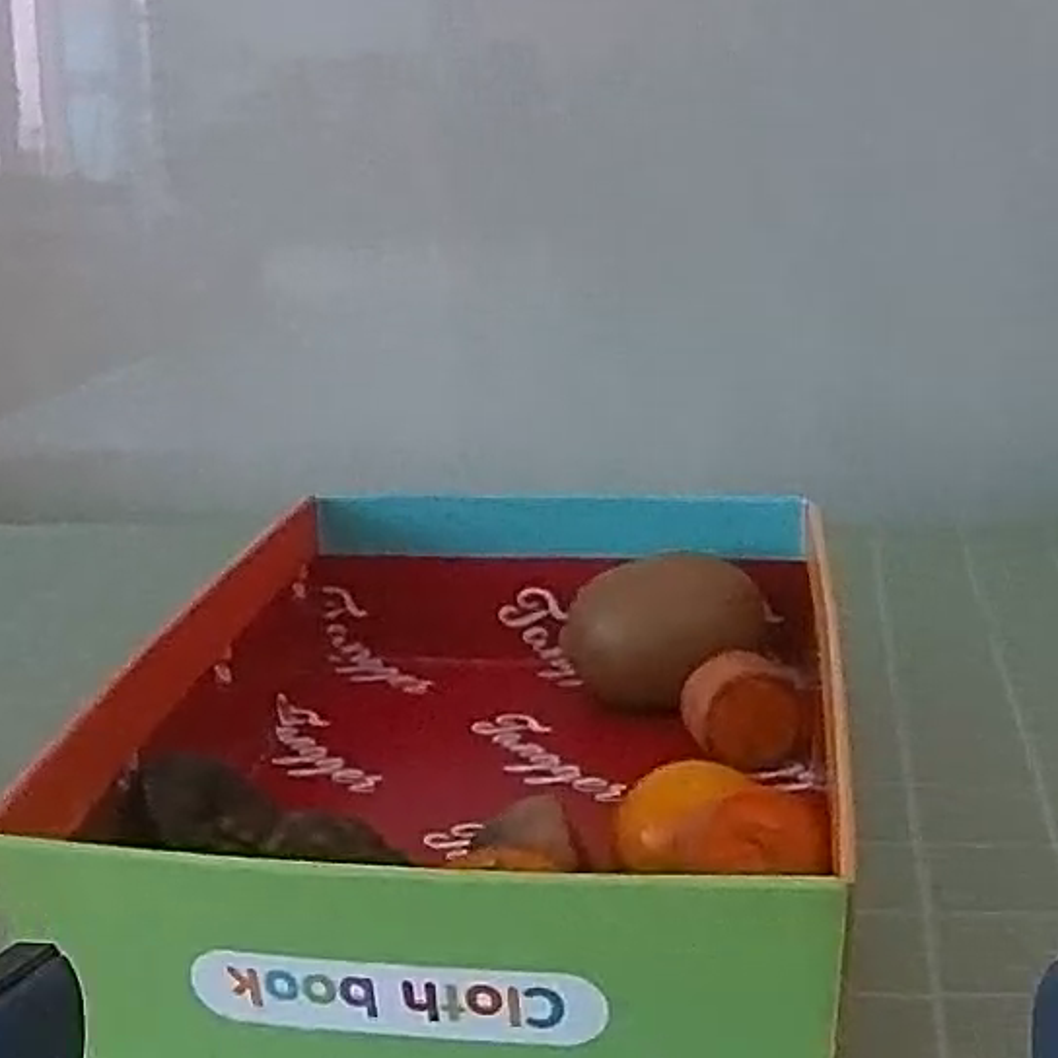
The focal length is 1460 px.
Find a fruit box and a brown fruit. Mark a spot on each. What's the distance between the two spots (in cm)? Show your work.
Fruit box: at (374, 664), depth: about 49.1 cm
Brown fruit: at (644, 621), depth: about 43.4 cm
Offset in the image plane: about 9.0 cm
Depth offset = 49.1 - 43.4 = 5.7 cm
Straight-line distance = sqrt(offset in the image plane^2 + depth offset^2) = sqrt(9.0^2 + 5.7^2) = 10.7 cm
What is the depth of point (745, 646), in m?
0.44
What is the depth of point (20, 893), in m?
0.27
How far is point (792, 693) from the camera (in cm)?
40.6
